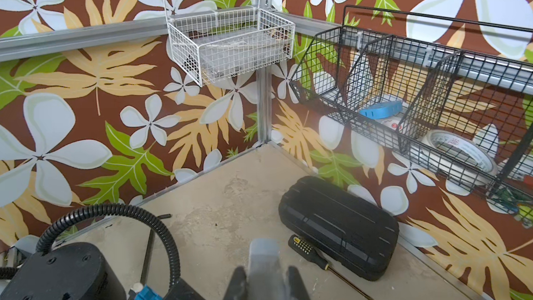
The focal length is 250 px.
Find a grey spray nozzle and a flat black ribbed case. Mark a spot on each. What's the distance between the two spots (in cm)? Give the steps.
Grey spray nozzle: pixel (263, 263), depth: about 9.1 cm
Flat black ribbed case: pixel (338, 226), depth: about 52.7 cm
Offset in the image plane: about 20.4 cm
Depth offset = 52.7 - 9.1 = 43.6 cm
Straight-line distance = sqrt(offset in the image plane^2 + depth offset^2) = sqrt(20.4^2 + 43.6^2) = 48.1 cm
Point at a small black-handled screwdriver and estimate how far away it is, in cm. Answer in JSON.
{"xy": [328, 263], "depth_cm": 53.0}
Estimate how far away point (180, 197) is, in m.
0.694
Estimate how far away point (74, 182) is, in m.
0.600
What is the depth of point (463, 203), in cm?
47.1
